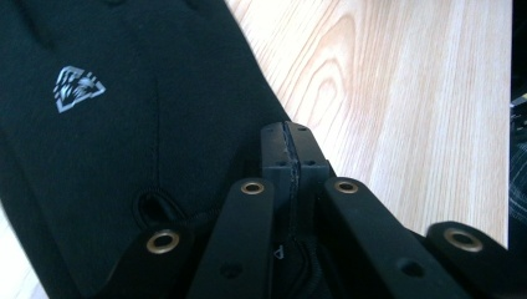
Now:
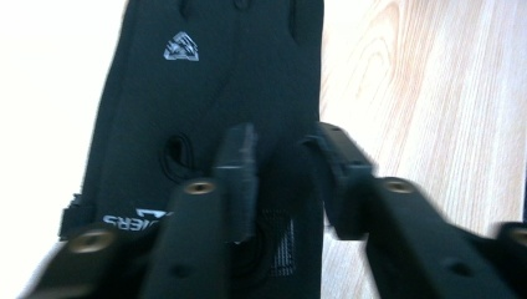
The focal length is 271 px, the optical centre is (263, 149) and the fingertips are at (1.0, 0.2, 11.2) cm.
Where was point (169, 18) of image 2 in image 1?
[27, 56]
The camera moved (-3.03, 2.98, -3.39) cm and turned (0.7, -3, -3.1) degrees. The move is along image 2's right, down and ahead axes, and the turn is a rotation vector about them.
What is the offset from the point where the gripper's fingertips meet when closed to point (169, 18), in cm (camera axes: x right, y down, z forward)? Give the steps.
In image 1: (27, 56)
Lens distortion: small
Without the rotation = (27, 56) rotated by (-0.7, 3, 3.1) degrees = (57, 52)
Shift in x = 57 − 169 = -112 px
Pixels from centre = 57 − 263 = -206 px
Depth = (focal length × move right − pixels from centre × move ahead) / shift = (271 × (-3.03) − (-206) × (-3.39)) / (-112) = (-821.13 − 698.34) / (-112) = -1519.47 / (-112) = 13.6 cm
Right of the camera ≈ -4.8 cm
Down from the camera ≈ -6.7 cm
Offset = (right, down, depth) − fingertips = (-4.8, -6.7, 13.6) − (1.0, 0.2, 11.2) = (-5.8, -6.9, 2.4) cm
Would closing now pinch that exact spot? no
